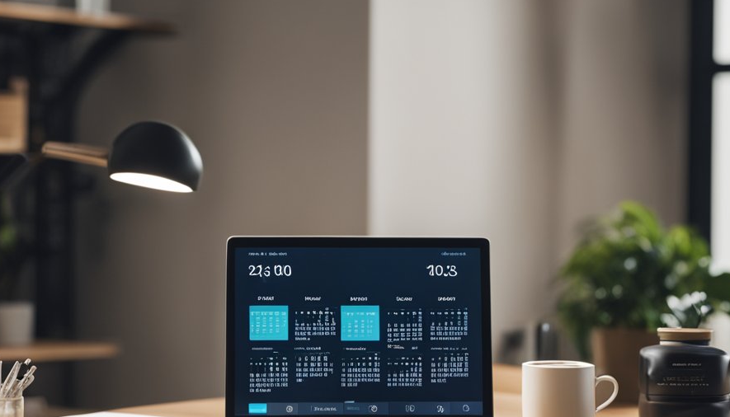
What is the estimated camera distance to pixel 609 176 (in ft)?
13.1

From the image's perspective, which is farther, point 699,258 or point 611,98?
point 611,98

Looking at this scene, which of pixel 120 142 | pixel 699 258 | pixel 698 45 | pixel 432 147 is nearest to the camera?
pixel 120 142

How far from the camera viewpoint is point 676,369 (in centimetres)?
194

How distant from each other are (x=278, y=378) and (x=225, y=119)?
6.42ft

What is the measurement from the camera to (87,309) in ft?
13.4

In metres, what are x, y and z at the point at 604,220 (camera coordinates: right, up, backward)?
(0.69, -0.04, -3.52)

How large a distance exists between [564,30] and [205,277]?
55.4 inches

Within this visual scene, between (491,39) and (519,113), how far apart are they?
10.2 inches

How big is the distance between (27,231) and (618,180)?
1958mm

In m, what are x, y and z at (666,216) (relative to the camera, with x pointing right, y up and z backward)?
(1.05, -0.03, -4.25)

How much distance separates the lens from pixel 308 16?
3.52m

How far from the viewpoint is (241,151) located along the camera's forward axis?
3656mm

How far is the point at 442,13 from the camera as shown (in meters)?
3.58

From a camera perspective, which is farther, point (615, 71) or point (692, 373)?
point (615, 71)

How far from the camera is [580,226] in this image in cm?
379

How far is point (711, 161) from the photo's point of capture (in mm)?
4256

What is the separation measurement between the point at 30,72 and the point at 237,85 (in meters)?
0.70

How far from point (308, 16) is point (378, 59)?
0.94ft

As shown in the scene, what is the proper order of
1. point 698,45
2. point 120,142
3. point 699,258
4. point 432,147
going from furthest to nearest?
1. point 698,45
2. point 432,147
3. point 699,258
4. point 120,142

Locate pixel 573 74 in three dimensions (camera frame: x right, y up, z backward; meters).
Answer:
(0.67, 0.43, -3.94)

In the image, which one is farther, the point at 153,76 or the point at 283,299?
the point at 153,76

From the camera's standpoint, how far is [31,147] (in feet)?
12.3
